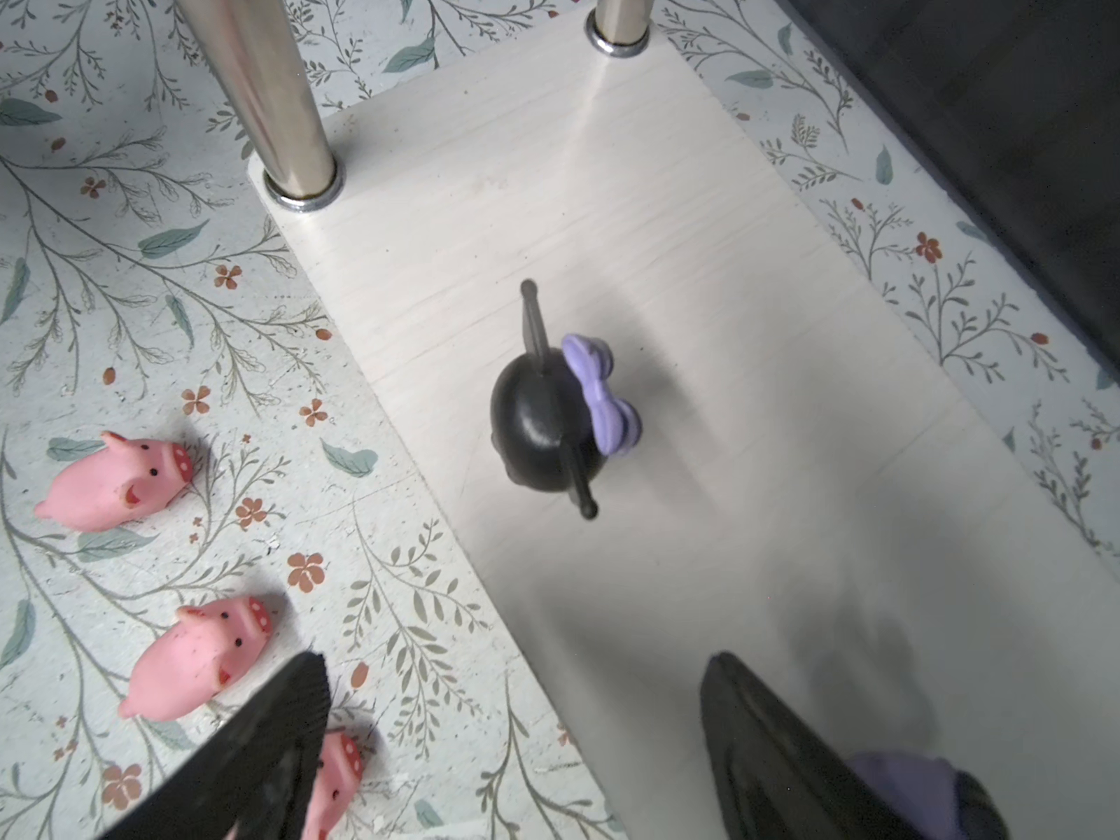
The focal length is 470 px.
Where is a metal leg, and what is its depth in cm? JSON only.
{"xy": [241, 30], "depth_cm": 12.8}
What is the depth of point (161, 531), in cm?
20.8
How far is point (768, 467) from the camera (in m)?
0.174
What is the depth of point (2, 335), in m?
0.224
